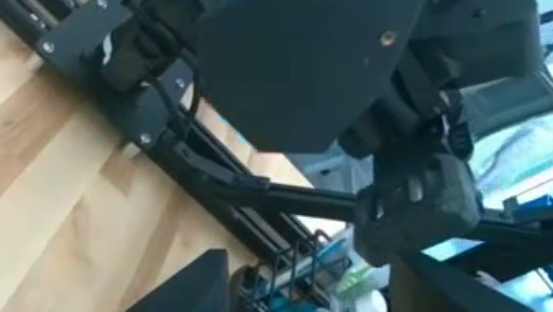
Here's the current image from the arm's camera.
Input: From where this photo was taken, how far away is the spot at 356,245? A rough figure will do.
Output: 24 centimetres.
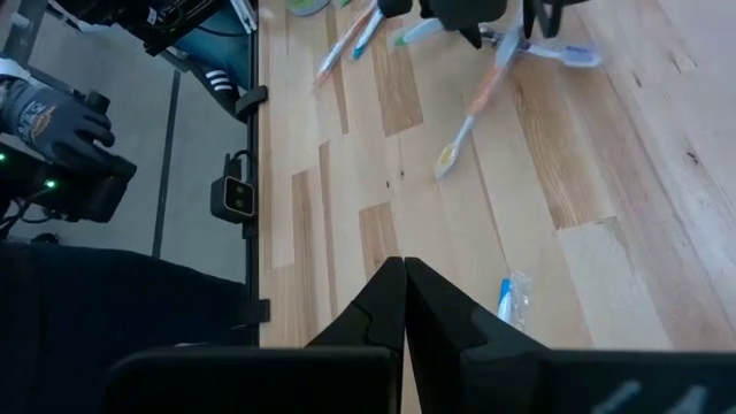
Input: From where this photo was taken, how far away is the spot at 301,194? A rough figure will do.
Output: 45 centimetres.
